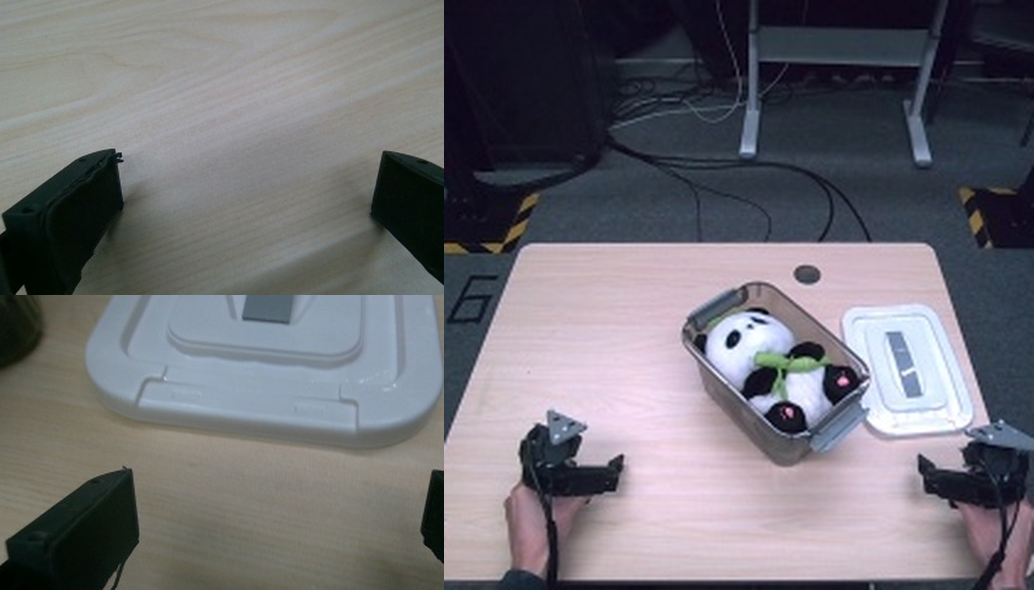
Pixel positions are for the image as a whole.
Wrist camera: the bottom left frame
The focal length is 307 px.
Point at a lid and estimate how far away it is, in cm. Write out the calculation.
Pixel: (265, 397)
Edges: (88, 369), (441, 369)
Size in pixels = 441 - 88 = 353 px
Physical size ~ 15.9 cm
Depth = focal length * physical size / size in pixels = 307 * 15.9 / 353 = 13.8 cm
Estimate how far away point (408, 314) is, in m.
0.154
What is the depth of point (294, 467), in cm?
12.8
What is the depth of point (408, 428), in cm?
12.7
